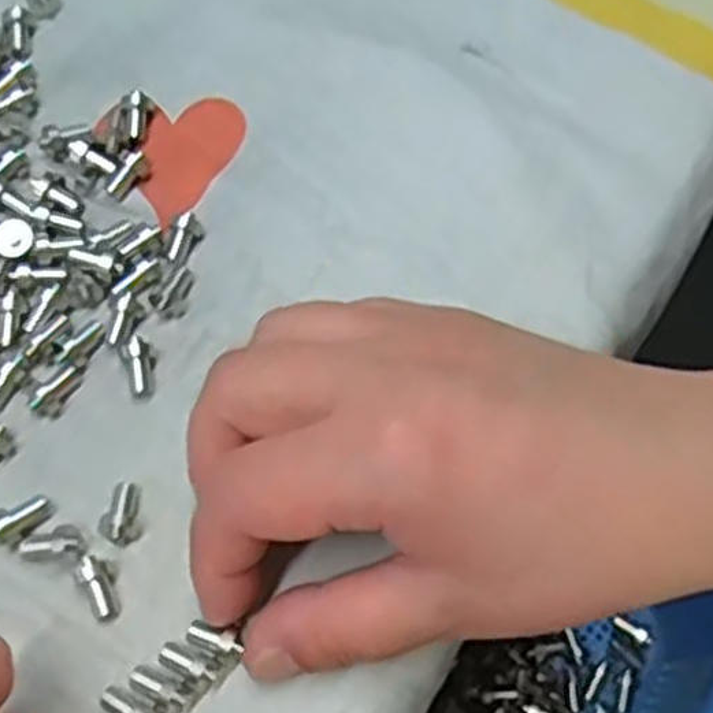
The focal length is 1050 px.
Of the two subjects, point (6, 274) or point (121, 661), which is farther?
point (6, 274)

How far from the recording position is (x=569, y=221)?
1.003 ft

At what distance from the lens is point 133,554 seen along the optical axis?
10.77 inches

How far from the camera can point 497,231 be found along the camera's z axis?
30.5 centimetres

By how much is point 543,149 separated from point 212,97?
4.07 inches

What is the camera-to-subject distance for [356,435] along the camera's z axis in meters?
0.223

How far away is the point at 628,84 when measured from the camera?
333 millimetres

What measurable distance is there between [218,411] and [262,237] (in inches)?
3.07

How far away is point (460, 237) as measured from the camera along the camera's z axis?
12.01 inches

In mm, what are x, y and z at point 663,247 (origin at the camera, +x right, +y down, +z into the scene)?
(91, -33, 313)

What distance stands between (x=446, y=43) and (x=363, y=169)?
0.055 meters

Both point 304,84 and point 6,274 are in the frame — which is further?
point 304,84

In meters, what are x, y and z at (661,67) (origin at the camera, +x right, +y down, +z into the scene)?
(0.098, -0.093, 0.335)

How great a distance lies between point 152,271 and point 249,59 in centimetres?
8.0

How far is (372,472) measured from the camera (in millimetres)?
221

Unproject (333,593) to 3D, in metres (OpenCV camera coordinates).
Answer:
(-0.005, 0.055, 0.248)

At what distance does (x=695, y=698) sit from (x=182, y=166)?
0.276m

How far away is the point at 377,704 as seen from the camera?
262 mm

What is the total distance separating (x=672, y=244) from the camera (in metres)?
0.314

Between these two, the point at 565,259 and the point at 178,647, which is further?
the point at 565,259

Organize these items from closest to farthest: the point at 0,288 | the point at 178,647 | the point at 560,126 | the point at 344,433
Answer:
the point at 344,433 < the point at 178,647 < the point at 0,288 < the point at 560,126

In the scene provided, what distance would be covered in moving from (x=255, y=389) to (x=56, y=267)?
8.9 cm

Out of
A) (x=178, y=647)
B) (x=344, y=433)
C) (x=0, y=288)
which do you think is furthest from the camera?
(x=0, y=288)
